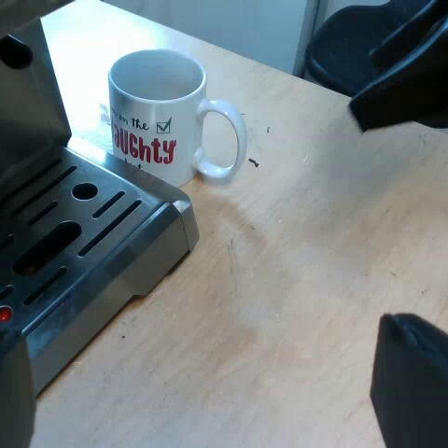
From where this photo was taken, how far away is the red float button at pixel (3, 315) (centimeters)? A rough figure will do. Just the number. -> 34
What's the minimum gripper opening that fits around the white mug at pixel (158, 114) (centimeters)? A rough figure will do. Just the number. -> 11
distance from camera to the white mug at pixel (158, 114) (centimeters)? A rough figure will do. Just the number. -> 44
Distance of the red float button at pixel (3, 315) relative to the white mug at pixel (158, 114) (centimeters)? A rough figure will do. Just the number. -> 19
